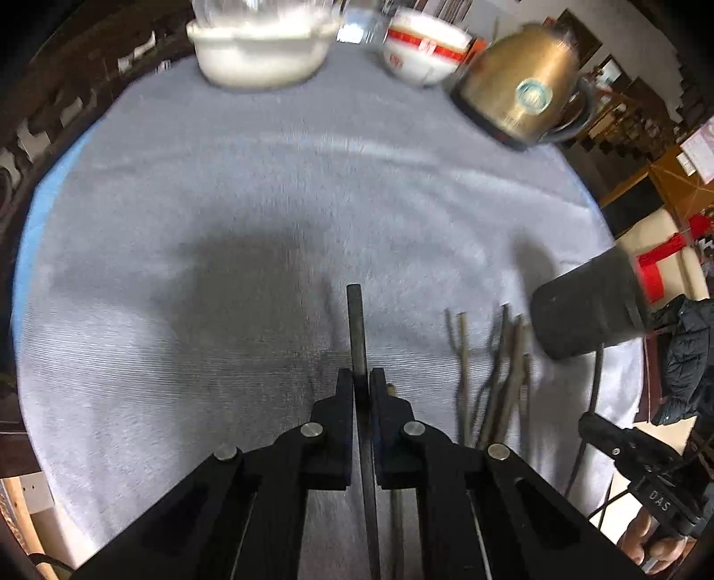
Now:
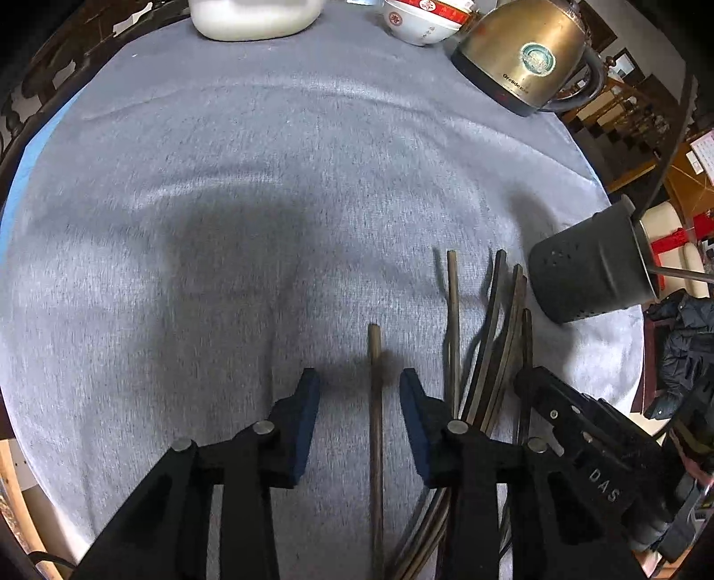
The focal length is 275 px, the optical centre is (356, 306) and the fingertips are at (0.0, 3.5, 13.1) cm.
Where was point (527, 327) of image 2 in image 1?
[528, 369]
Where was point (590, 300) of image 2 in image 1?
[588, 337]
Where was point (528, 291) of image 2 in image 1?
[530, 337]
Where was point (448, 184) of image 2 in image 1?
[457, 244]
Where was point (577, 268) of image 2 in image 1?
[575, 310]
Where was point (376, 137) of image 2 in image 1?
[390, 201]
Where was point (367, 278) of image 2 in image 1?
[391, 345]
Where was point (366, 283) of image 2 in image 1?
[390, 350]
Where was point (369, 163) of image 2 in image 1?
[385, 229]
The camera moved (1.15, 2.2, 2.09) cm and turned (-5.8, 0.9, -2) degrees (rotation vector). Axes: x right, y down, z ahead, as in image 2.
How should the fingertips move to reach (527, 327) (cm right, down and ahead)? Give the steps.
Same point in image 1: (528, 369)
Lens distortion: too large to triangulate
Estimated depth ≈ 16.8 cm
Right of the camera ≈ 12.2 cm
Down from the camera ≈ 1.5 cm
Offset = (right, down, depth) − fingertips = (12.2, 1.5, 16.8) − (0.0, 3.5, 13.1) = (12.2, -2.0, 3.7) cm
Is that point where the fingertips would close? no
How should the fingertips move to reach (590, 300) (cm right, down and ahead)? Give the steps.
Same point in image 1: (588, 337)
Lens distortion: too large to triangulate
Estimated depth ≈ 14.4 cm
Right of the camera ≈ 16.9 cm
Down from the camera ≈ -0.4 cm
Offset = (right, down, depth) − fingertips = (16.9, -0.4, 14.4) − (0.0, 3.5, 13.1) = (16.9, -3.9, 1.3) cm
Is that point where the fingertips would close? no
